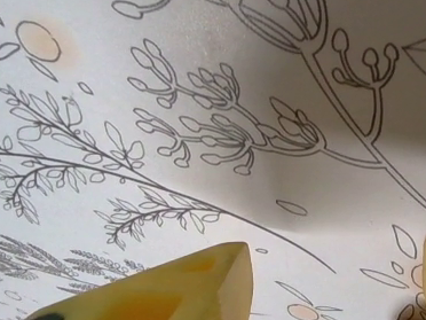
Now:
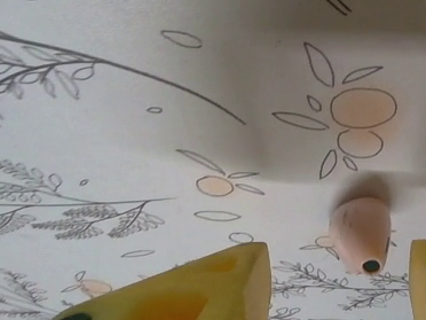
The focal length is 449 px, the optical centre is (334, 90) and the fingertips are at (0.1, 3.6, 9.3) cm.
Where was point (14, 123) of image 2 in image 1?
[152, 241]
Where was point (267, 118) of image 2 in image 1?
[355, 272]
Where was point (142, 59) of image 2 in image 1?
[258, 215]
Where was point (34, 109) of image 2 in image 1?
[169, 235]
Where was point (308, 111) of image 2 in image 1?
[391, 273]
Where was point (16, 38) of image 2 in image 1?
[166, 188]
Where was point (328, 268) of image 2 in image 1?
out of view
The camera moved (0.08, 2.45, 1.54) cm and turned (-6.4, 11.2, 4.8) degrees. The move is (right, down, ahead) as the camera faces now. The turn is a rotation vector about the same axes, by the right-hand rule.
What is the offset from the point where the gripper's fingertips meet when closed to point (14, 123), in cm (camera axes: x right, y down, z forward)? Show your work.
In image 1: (152, 241)
Lens distortion: small
Corrected for the turn = (152, 241) rotated by (6.4, -11.2, -4.8) degrees = (61, 219)
Disparity in y = 219 - 123 = 96 px
Pixels from centre = 219 - 90 = 129 px
Depth = (focal length * move down - pixels from centre * move ahead) / disparity = (449 * 2.45 - 129 * 1.54) / 96 = (1100.05 - 198.66) / 96 = 901.39 / 96 = 9.4 cm
Right of the camera = (x - centre x) * depth / focal length = (14 - 334) * 9.4 / 449 = -6.7 cm
Down from the camera = (y - centre y) * depth / focal length = (123 - 90) * 9.4 / 449 = 0.7 cm
Offset = (right, down, depth) - fingertips = (-6.7, 0.7, 9.4) - (0.1, 3.6, 9.3) = (-6.8, -2.9, 0.1) cm
Between the fingers? no
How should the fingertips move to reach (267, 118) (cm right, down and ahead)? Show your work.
In image 1: (355, 272)
Lens distortion: small
Corrected for the turn = (355, 272) rotated by (6.4, -11.2, -4.8) degrees = (280, 218)
Disparity in y = 218 - 118 = 100 px
Pixels from centre = 218 - 90 = 128 px
Depth = (focal length * move down - pixels from centre * move ahead) / disparity = (449 * 2.45 - 128 * 1.54) / 100 = (1100.05 - 197.12) / 100 = 902.93 / 100 = 9.0 cm
Right of the camera = (x - centre x) * depth / focal length = (267 - 334) * 9.0 / 449 = -1.3 cm
Down from the camera = (y - centre y) * depth / focal length = (118 - 90) * 9.0 / 449 = 0.6 cm
Offset = (right, down, depth) - fingertips = (-1.3, 0.6, 9.0) - (0.1, 3.6, 9.3) = (-1.4, -3.0, -0.3) cm
Between the fingers? no
